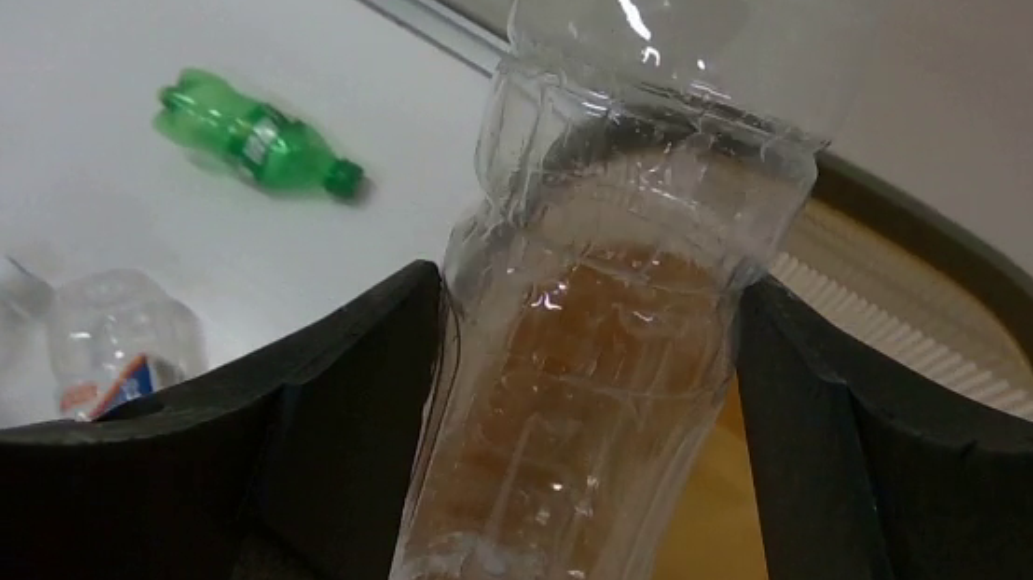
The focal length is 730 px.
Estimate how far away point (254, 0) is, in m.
0.691
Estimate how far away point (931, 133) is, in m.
0.503
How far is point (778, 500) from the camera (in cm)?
10.9
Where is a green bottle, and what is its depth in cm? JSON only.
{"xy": [271, 146], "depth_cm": 55.8}
